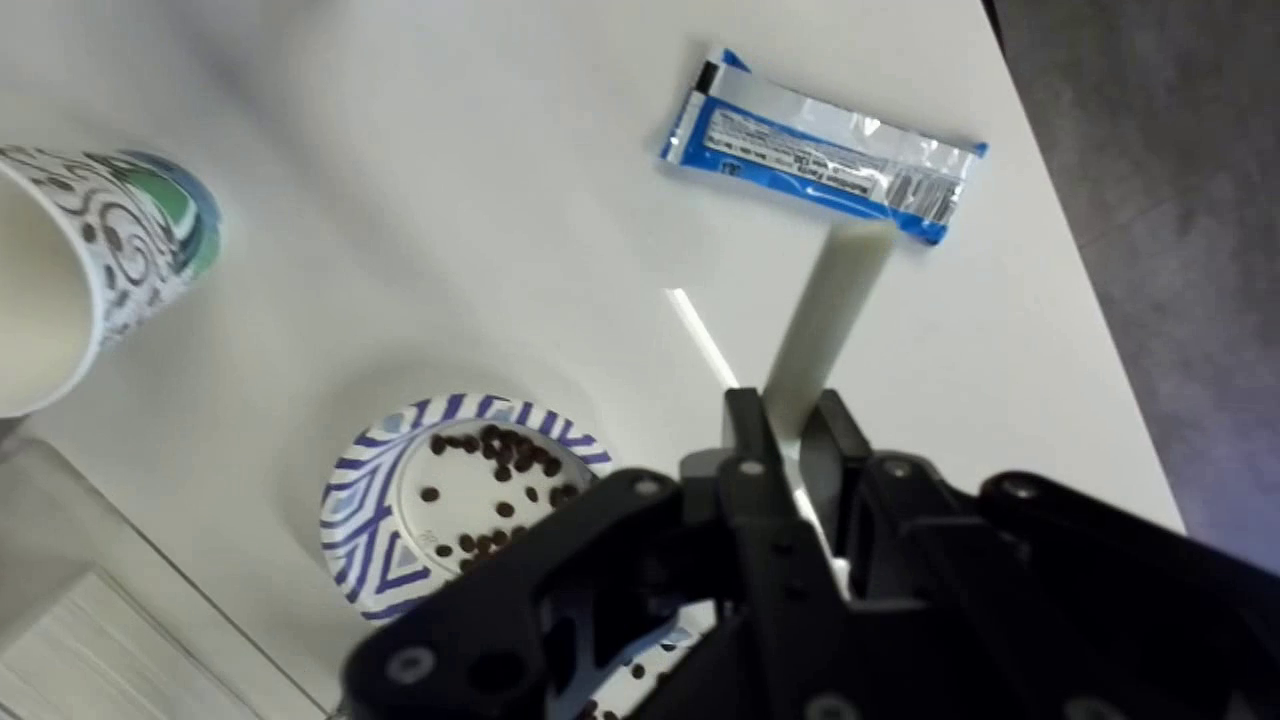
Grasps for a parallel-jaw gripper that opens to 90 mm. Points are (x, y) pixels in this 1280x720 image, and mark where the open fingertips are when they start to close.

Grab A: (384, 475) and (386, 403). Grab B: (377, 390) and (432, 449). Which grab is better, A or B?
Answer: B

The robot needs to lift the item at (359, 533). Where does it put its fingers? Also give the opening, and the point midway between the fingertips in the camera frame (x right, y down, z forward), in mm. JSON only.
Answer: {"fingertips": [[363, 393], [432, 456]], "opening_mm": 45, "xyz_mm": [-121, 31, 358]}

